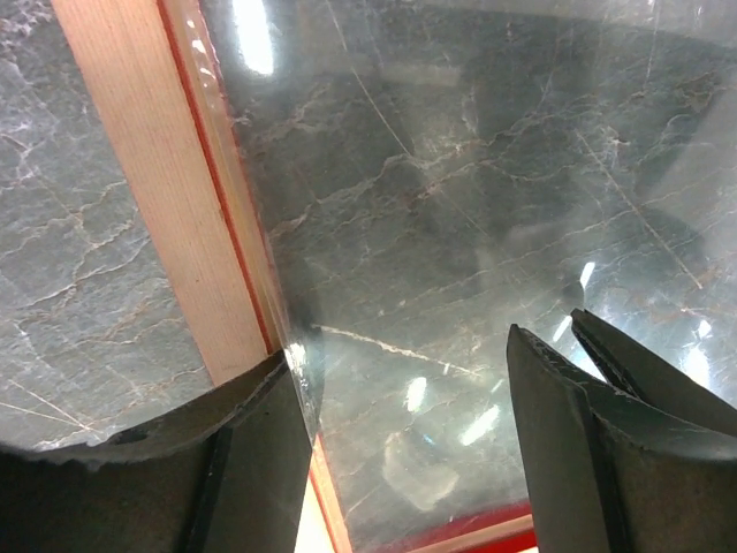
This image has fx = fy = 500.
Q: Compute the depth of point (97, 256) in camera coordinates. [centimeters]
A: Around 13.0cm.
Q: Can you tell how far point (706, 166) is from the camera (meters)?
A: 0.146m from the camera.
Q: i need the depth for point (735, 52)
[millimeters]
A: Depth: 127mm.
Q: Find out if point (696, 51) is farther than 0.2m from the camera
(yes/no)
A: No
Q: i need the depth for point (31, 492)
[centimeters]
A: Estimated at 4.4cm.
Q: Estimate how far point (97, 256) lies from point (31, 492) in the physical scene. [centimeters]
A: About 9.7cm apart.
